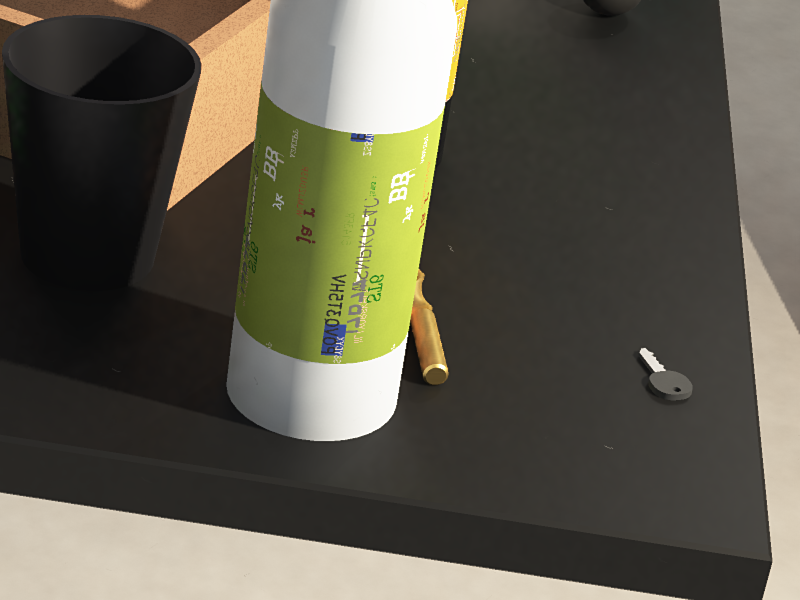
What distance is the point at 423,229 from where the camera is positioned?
39.19 inches

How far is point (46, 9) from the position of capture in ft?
4.386

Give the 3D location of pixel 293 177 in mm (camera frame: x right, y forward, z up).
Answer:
(-43, 956, 50)

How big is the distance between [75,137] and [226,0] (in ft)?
1.169

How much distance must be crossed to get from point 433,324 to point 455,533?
5.06 inches

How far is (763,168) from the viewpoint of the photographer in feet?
10.329

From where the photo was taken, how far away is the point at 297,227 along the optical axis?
966mm

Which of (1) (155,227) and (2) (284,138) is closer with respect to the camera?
(2) (284,138)

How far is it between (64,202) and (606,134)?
36.1 cm

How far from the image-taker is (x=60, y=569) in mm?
2236

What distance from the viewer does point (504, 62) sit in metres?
1.366

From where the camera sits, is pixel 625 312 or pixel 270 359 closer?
pixel 270 359

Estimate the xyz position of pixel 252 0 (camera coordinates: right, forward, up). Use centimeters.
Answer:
(-7.6, 121.2, 15.4)

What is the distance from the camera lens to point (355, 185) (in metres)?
0.952

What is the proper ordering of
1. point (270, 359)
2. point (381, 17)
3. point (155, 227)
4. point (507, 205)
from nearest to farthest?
point (381, 17) → point (270, 359) → point (155, 227) → point (507, 205)

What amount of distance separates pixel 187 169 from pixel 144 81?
0.248 feet

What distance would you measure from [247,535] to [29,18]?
47.95 inches

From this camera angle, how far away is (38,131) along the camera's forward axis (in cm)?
104.7

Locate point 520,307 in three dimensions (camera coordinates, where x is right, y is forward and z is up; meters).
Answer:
(0.058, 1.134, -0.004)

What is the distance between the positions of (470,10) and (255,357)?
471 mm

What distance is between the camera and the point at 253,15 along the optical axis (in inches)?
47.13

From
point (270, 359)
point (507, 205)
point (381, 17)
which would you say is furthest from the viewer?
point (507, 205)

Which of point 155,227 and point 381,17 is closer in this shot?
point 381,17
